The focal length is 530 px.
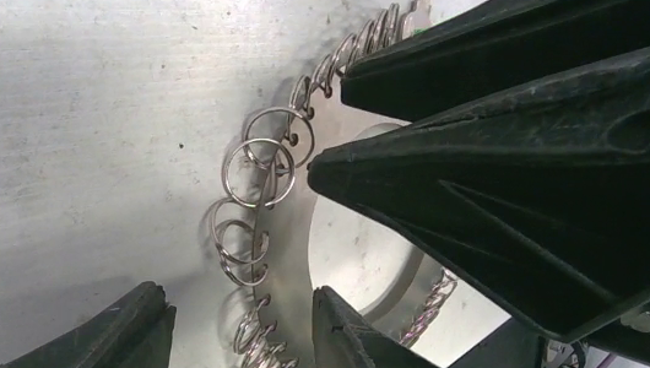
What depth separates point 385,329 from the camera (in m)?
0.250

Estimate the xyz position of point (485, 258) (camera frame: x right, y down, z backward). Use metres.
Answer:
(0.042, 0.020, -0.145)

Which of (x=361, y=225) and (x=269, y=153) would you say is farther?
(x=361, y=225)

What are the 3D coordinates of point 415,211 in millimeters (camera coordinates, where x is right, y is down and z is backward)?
(24, 8, -146)

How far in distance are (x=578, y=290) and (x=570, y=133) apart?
46 millimetres

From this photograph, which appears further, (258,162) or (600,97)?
(258,162)

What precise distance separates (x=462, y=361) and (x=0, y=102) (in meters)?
0.303

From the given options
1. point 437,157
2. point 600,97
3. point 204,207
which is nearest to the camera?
point 600,97

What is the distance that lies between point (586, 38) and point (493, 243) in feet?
0.176

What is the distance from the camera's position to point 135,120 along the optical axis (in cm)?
14.2

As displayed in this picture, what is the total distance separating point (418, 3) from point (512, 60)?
3.73 inches

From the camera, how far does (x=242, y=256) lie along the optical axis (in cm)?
18.0

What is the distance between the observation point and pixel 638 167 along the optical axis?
111 mm

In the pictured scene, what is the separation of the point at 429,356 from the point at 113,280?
21.0 centimetres

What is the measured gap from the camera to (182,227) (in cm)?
15.9

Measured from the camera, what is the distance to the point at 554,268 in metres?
0.137

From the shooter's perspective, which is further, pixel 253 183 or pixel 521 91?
pixel 253 183

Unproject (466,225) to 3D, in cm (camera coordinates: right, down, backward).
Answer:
(3.6, 1.1, -14.2)

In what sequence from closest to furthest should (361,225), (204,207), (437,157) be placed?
(437,157)
(204,207)
(361,225)

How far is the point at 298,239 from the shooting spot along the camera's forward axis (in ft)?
0.640

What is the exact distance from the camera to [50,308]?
131 mm

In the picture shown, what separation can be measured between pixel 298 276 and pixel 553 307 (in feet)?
0.292

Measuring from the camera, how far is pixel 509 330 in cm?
38.5
